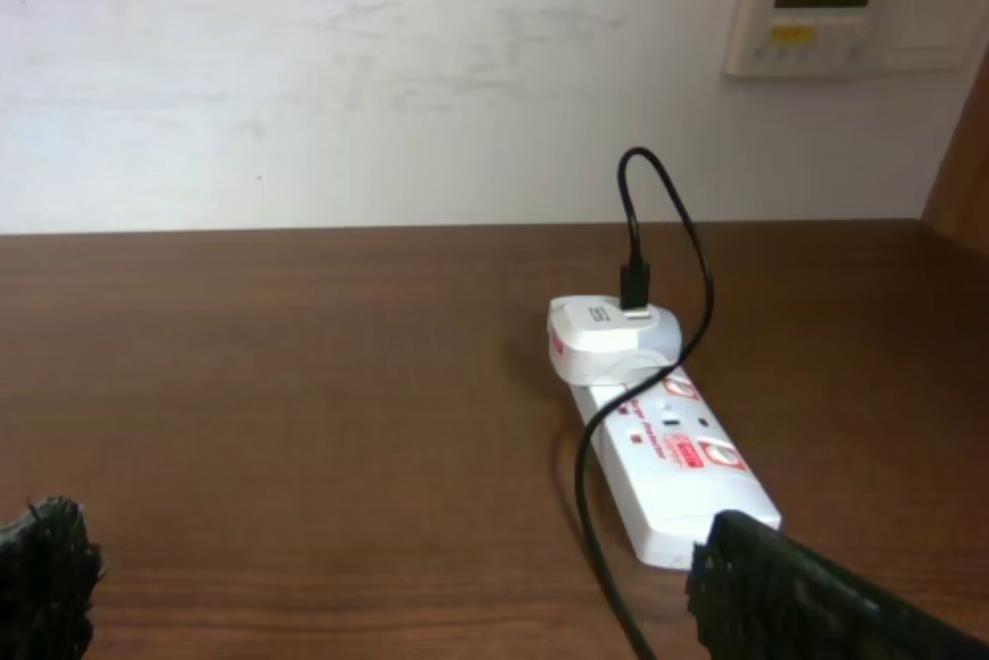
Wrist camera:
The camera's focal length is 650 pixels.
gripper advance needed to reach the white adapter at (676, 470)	17 centimeters.
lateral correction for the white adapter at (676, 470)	Right.
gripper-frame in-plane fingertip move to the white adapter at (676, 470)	13 centimeters right, 13 centimeters down.
